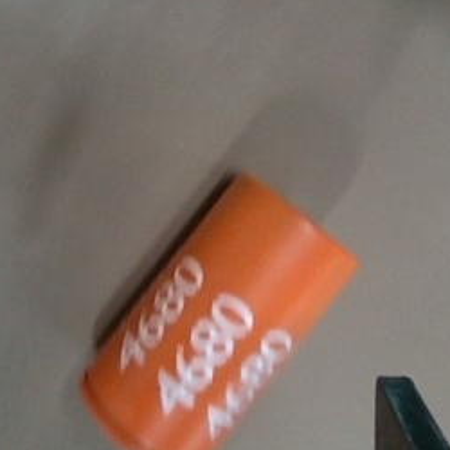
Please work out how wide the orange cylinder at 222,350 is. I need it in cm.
4.4 cm

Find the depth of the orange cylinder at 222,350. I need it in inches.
It's about 7.5 in away.

